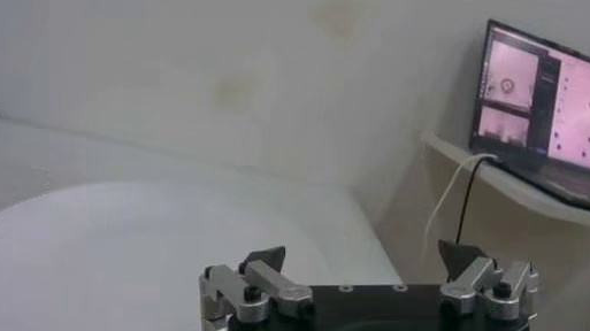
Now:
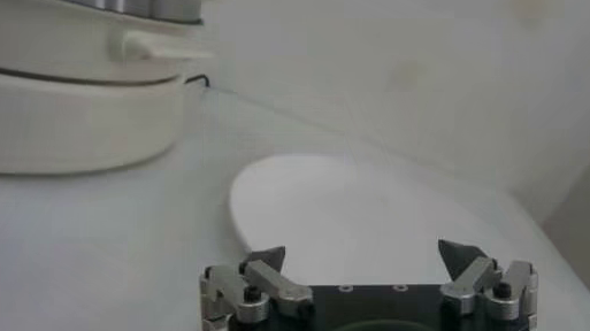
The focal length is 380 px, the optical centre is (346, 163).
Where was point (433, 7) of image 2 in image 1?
[244, 20]
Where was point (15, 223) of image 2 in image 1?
out of view
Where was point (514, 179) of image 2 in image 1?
[348, 178]
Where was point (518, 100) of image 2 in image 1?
[339, 104]
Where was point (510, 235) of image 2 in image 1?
[332, 232]
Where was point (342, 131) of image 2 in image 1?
[168, 152]
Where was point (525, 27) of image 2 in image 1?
[334, 36]
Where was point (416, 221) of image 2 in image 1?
[226, 236]
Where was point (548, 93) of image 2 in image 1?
[364, 96]
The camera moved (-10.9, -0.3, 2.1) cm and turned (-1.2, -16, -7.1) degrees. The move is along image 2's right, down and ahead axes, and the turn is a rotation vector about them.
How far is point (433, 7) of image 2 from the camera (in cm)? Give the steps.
Same point in image 1: (244, 20)
Lens distortion: small
Without the rotation = (244, 20) rotated by (1.2, 16, 7.1) degrees = (370, 10)
Parallax in x = 370 - 433 = -63 px
Pixels from centre = 370 - 346 = 24 px
Depth = (focal length * move right - pixels from centre * move ahead) / parallax = (380 * (-10.9) - 24 * 2.1) / (-63) = (-4142 - 50.4) / (-63) = -4192.4 / (-63) = 66.5 cm
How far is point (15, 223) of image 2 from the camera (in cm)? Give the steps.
Same point in image 1: out of view, so can't triangulate
Estimated depth: about 27.1 cm
